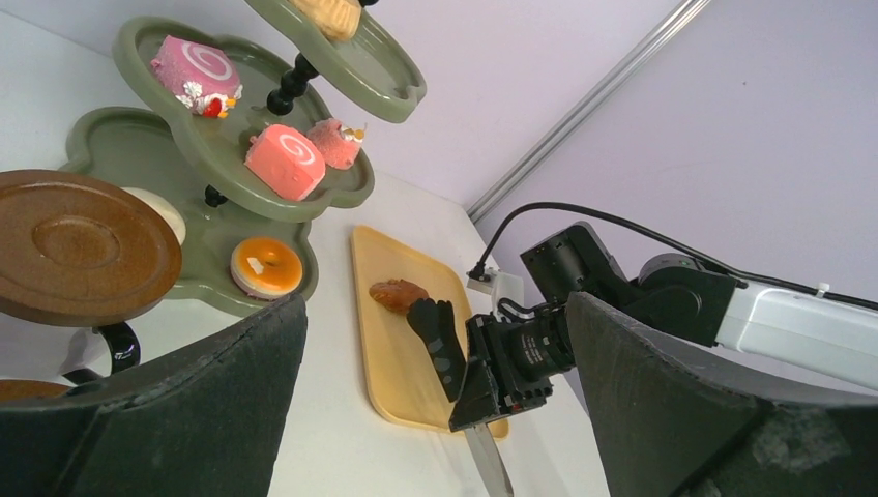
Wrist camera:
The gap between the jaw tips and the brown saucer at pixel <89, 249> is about nine inches.
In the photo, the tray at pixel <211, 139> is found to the left of the gripper.
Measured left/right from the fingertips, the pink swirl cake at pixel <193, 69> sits seven inches to the left.
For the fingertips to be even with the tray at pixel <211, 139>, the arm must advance eight inches.
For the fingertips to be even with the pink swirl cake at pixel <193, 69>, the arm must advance nine inches.
